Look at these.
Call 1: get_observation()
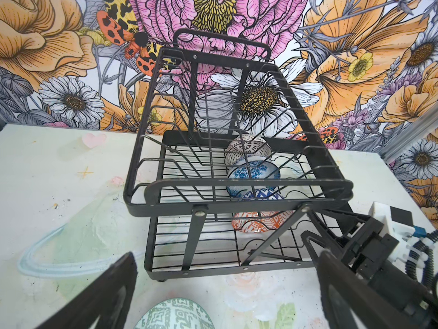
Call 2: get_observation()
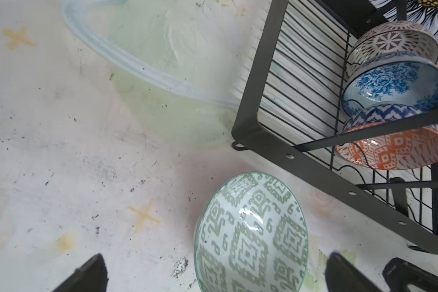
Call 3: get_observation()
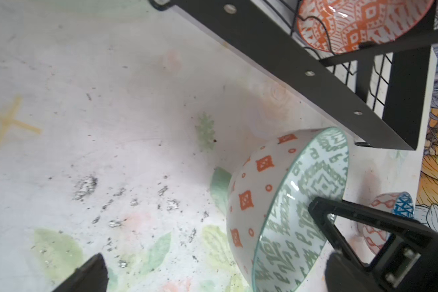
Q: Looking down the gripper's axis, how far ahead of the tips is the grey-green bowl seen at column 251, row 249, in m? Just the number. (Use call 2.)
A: 0.105
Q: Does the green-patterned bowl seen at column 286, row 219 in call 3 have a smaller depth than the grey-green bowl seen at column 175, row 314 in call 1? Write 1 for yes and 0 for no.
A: 1
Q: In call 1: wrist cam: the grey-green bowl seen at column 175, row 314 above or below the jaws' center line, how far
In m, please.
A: down by 0.209
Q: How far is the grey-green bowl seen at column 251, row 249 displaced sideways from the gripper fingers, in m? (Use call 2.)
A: right by 0.039
